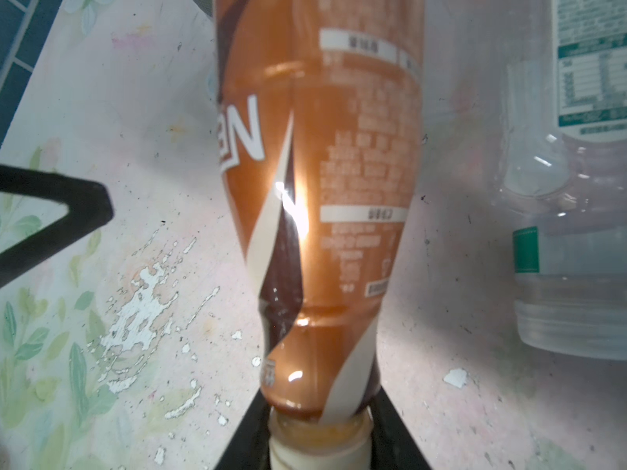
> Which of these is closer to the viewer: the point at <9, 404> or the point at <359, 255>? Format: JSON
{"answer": "point at <359, 255>"}
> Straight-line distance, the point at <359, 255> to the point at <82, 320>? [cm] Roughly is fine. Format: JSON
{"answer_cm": 31}
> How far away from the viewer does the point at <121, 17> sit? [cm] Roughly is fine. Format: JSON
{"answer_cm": 31}
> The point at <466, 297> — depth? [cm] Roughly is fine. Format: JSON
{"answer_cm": 15}
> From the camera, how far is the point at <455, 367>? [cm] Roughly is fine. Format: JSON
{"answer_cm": 15}
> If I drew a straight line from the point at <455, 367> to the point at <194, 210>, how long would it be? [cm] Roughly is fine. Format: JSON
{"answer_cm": 22}
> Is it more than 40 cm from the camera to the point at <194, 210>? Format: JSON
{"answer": false}
